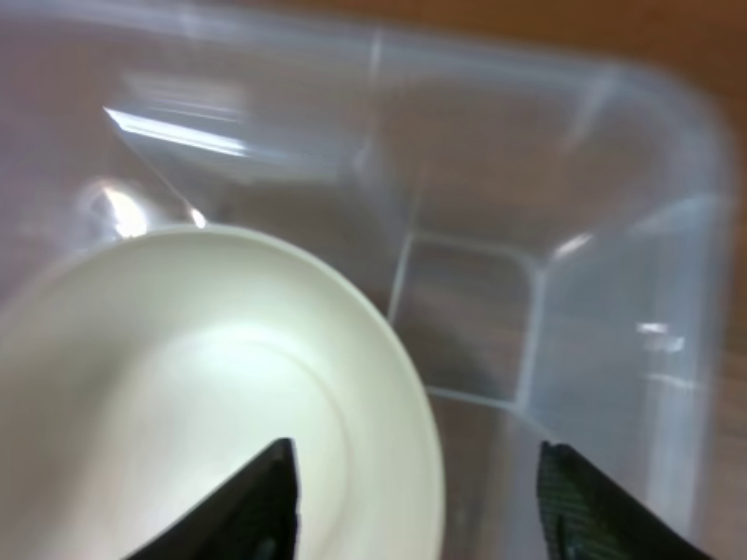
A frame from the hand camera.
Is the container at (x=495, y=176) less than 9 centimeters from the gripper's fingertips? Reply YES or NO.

NO

